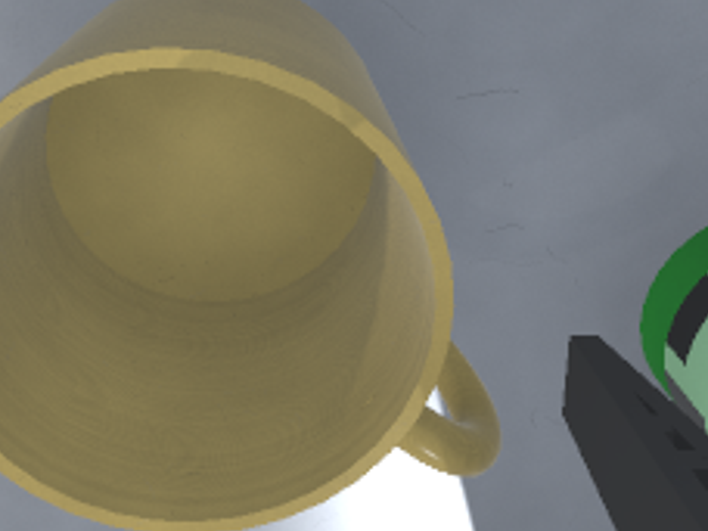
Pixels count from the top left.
distance from the mug at pixel (190,271) to the surface at (125,97) is roughly 5 centimeters
From where the picture was taken, the mug at pixel (190,271) is about 22 centimeters away.
From where the picture was taken, the surface at (461,4) is about 20 centimeters away.
Compared with the surface at (163,417), the surface at (513,243) is farther from the lens by 5 centimeters.
Along the camera's viewing axis, the surface at (557,383) is 25 centimeters out.
